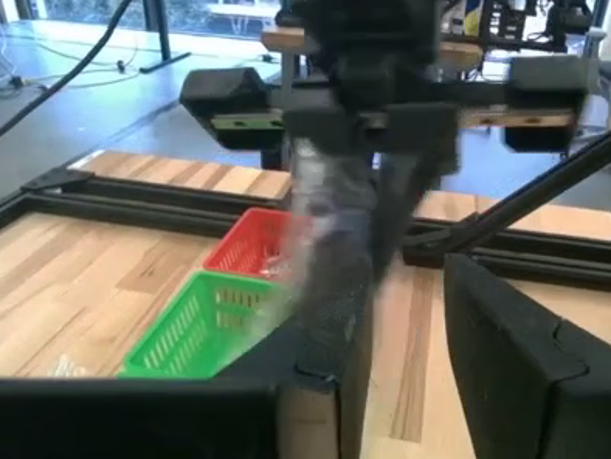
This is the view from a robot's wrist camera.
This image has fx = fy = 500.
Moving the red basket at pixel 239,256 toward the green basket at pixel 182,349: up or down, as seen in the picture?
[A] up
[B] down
B

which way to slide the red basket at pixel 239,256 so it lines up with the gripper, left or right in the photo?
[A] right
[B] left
A

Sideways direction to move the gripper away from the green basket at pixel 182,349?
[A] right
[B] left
A

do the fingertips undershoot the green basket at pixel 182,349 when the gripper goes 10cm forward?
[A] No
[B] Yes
B

